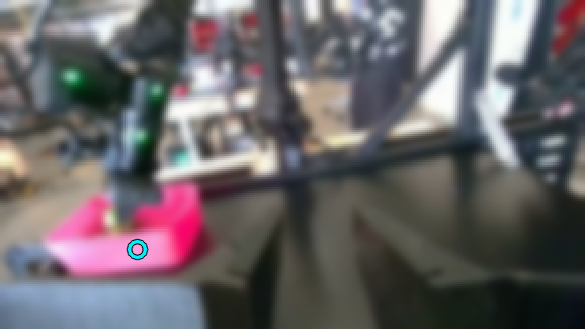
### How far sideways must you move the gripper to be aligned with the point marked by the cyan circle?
Roughly 216 millimeters left.

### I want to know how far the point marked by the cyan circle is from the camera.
385 millimeters from the camera.

